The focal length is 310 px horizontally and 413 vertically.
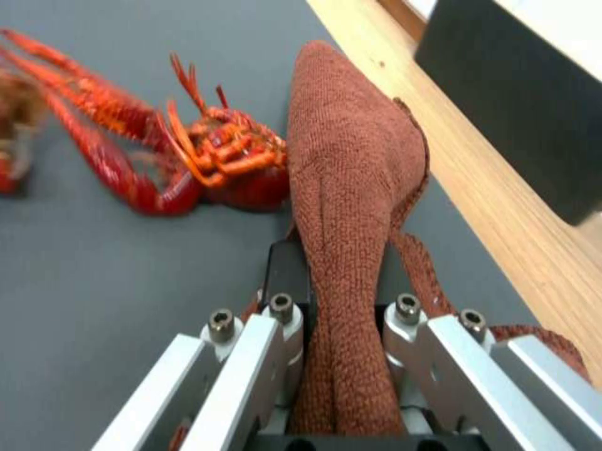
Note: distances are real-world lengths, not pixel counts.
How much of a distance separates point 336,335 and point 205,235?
0.063 metres

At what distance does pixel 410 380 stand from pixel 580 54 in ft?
1.259

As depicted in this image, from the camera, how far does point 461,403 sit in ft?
0.209

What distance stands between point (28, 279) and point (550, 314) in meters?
0.267

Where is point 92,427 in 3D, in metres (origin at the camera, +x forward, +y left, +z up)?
(0.078, 0.053, -0.039)

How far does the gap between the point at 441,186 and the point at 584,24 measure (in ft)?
0.869

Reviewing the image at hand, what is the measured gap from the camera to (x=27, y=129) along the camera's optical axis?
0.113 metres

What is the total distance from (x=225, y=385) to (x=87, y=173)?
0.094m

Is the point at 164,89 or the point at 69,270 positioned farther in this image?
the point at 164,89

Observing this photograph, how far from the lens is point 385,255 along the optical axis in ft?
0.354

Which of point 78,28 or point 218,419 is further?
point 78,28

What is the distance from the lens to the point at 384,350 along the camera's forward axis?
88mm

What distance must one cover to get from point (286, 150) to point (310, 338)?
0.069 meters

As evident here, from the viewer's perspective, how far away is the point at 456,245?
193 mm

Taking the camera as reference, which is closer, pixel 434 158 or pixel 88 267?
pixel 88 267

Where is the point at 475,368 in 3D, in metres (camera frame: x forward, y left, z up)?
(0.062, -0.035, -0.022)

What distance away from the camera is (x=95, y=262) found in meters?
0.100

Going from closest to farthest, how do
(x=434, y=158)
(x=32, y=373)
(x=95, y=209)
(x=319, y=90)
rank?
(x=32, y=373), (x=95, y=209), (x=319, y=90), (x=434, y=158)

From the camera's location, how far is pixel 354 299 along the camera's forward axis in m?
0.091

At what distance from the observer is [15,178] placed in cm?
10.4

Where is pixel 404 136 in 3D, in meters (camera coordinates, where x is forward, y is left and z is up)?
(0.152, -0.051, 0.033)

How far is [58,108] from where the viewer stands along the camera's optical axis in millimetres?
119

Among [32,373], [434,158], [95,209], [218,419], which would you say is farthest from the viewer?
[434,158]
